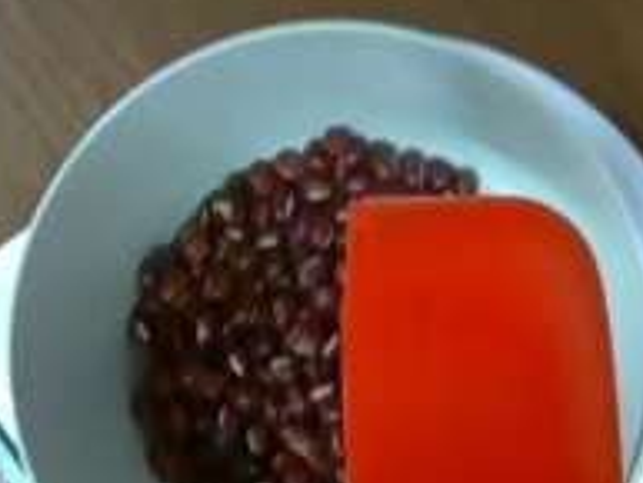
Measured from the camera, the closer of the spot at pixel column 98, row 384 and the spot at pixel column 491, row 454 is the spot at pixel column 491, row 454.
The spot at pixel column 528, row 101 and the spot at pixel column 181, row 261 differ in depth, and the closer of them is the spot at pixel column 528, row 101.
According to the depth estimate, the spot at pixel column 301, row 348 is two hundred thirty millimetres from the camera.
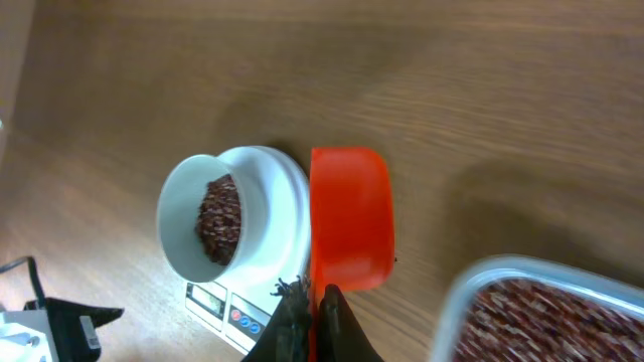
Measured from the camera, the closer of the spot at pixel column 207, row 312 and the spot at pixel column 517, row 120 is the spot at pixel column 517, row 120.
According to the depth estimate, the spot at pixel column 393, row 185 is three hundred millimetres from the camera.
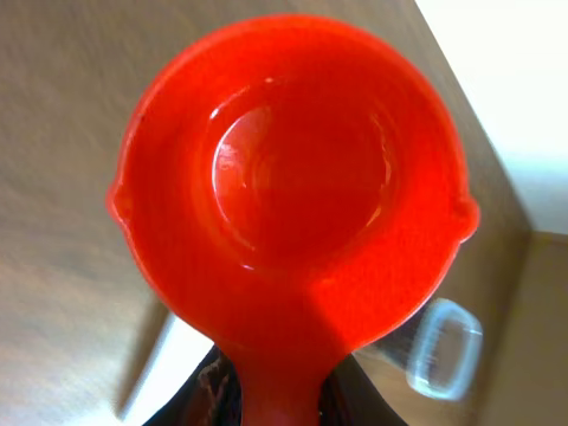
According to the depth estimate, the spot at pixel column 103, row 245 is two hundred sixty millimetres from the camera.
